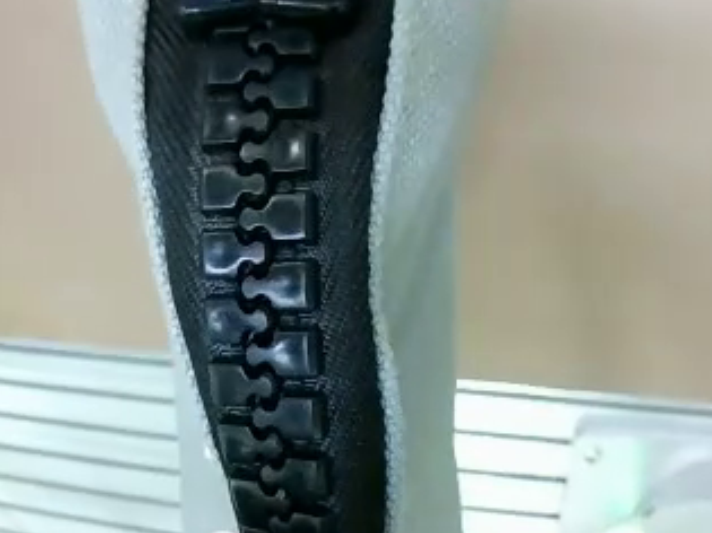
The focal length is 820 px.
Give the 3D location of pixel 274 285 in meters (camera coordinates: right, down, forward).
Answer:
(-0.009, 0.002, 0.093)

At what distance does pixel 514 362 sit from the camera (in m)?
0.36

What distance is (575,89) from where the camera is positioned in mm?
319

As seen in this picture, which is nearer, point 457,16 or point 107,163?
point 457,16

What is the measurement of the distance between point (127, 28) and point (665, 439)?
48.6 cm

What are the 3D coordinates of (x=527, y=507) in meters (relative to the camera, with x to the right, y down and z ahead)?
(0.120, 0.163, 0.543)

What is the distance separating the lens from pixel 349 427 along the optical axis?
0.317ft

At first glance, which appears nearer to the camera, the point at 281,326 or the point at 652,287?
the point at 281,326

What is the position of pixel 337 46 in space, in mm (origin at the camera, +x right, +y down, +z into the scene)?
(-2, -26, 94)

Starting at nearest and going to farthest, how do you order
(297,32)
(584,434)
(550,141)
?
(297,32)
(550,141)
(584,434)

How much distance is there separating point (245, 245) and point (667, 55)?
0.881 ft

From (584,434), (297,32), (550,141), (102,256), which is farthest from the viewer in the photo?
(584,434)

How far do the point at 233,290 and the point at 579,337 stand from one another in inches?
11.16

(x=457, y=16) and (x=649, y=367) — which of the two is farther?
(x=649, y=367)

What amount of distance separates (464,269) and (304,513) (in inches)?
10.24

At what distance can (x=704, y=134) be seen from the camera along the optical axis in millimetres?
315

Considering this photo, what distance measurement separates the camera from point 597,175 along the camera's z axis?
32.9 centimetres

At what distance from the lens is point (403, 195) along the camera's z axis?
0.10 m

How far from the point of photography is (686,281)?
0.34 m

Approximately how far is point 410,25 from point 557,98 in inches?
9.44

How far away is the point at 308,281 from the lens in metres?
0.09

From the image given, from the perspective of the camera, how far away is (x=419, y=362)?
11.2cm

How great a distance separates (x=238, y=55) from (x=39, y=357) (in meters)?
0.53
